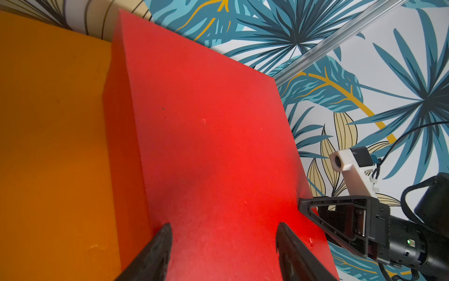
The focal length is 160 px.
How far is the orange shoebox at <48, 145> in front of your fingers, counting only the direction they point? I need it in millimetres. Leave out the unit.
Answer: 75
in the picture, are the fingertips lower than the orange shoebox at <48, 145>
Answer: yes
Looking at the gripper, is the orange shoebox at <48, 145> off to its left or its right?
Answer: left
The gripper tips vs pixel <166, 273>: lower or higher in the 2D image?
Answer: higher
